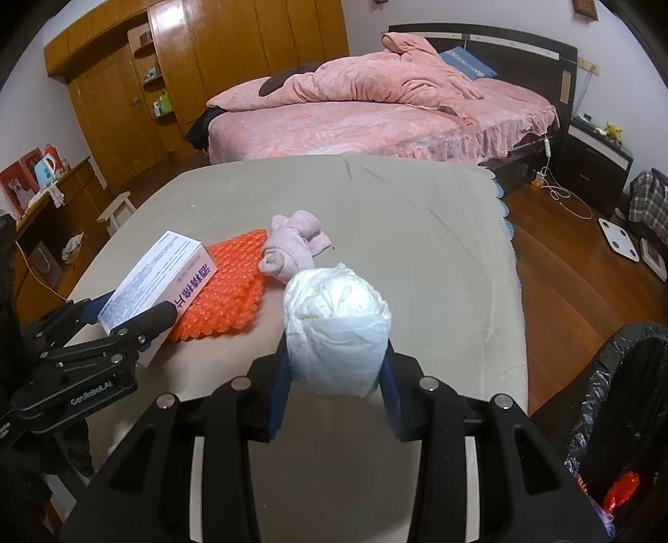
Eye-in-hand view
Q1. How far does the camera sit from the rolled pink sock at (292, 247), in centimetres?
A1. 17.6 centimetres

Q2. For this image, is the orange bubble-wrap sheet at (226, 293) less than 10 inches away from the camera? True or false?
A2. True

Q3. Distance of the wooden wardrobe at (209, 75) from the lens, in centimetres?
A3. 190.7 centimetres

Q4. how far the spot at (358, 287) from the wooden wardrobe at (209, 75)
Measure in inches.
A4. 123.9 inches

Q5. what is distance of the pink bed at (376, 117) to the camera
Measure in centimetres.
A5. 65.1 centimetres

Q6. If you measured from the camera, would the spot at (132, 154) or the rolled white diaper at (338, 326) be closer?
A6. The rolled white diaper at (338, 326)

